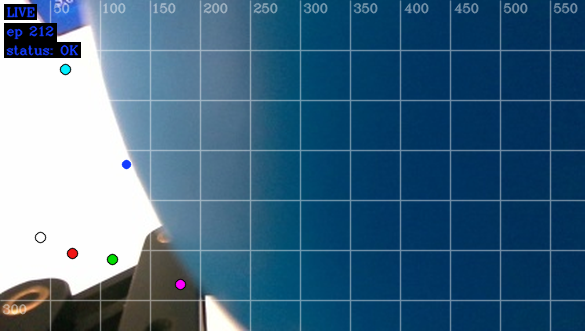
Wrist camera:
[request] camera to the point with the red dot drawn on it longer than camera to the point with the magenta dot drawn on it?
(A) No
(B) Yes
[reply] (B) Yes
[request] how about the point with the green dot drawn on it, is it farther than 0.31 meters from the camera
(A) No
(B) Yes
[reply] (A) No
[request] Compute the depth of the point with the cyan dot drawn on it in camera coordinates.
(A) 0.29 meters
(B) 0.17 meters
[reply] (A) 0.29 meters
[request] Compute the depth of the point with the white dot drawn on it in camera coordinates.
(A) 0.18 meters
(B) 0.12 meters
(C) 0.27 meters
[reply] (A) 0.18 meters
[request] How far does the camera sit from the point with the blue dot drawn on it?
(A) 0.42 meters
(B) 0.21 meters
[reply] (B) 0.21 meters
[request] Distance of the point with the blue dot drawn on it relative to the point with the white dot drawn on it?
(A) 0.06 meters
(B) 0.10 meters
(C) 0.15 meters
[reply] (A) 0.06 meters
